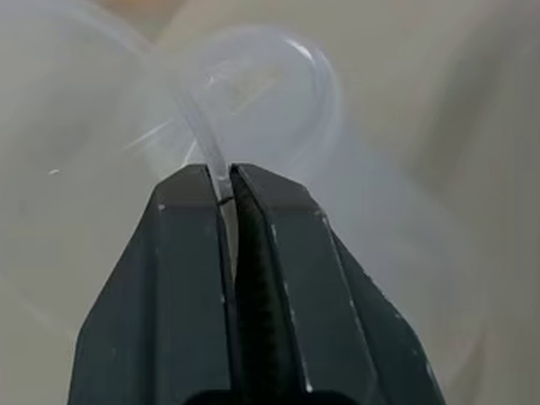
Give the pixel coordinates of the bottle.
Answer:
(285, 100)

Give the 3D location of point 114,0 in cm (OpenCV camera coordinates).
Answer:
(-9.6, -12.5, 40.2)

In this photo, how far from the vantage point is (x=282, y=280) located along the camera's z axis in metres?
0.068

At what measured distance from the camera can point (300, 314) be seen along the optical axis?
0.065 meters

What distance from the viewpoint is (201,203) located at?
0.077 metres

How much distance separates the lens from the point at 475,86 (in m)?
0.289

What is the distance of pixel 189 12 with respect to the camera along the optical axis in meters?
0.381

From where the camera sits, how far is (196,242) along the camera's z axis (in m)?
0.070

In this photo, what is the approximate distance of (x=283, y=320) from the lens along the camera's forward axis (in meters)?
0.066

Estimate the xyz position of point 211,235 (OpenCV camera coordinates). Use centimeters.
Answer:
(-0.6, 0.3, 7.1)

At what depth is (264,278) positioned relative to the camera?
7.1 cm
